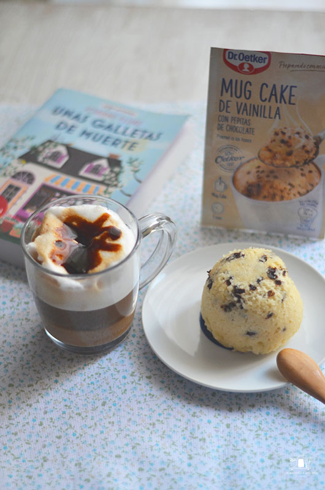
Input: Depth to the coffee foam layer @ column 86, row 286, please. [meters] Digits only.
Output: 0.568
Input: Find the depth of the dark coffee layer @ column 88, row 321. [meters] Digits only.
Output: 0.592
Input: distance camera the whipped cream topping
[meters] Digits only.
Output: 0.594
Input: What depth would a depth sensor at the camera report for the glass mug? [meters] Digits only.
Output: 0.573
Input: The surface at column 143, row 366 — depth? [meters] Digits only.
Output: 0.623
